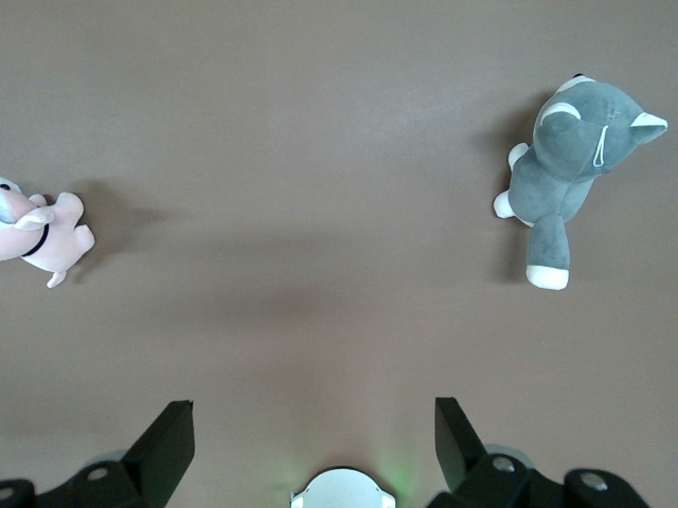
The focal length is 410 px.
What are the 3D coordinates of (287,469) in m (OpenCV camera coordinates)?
(-0.098, 0.391, 0.745)

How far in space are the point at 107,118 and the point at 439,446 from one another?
67.4 cm

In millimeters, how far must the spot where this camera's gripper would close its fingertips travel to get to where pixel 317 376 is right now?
561

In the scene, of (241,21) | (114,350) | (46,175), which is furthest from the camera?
(114,350)

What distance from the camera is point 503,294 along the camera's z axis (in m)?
0.666

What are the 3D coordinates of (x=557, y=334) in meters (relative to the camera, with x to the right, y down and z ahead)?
(0.360, 0.132, 0.679)

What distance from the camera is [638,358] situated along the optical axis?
2.247 ft

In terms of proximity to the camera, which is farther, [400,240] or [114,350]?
[114,350]

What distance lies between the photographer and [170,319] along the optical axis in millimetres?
687

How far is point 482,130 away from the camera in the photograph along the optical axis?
2.005ft

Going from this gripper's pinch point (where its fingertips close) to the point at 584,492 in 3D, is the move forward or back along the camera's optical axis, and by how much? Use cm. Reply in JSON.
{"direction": "back", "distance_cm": 7.3}

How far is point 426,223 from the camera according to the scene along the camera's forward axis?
64.4 centimetres

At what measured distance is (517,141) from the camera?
0.613 meters

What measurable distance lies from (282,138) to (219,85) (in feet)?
0.391

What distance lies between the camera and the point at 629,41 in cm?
58.0

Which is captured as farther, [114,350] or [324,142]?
[114,350]

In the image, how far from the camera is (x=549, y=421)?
2.342 feet

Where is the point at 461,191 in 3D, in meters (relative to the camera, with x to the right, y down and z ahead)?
(0.185, -0.100, 0.631)

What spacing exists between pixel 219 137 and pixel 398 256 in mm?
333

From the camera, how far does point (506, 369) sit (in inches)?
27.34

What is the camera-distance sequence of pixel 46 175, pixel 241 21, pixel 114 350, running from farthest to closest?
pixel 114 350, pixel 46 175, pixel 241 21

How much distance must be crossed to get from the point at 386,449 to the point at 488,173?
0.507m

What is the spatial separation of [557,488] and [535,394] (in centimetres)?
69.0

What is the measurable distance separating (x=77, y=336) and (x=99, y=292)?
91mm

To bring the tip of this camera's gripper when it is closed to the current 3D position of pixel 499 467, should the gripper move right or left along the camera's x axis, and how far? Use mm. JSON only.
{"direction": "right", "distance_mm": 50}

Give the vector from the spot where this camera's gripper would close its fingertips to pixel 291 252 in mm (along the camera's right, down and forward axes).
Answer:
(-69, -65, 494)

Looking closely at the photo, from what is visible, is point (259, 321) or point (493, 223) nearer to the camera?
point (493, 223)
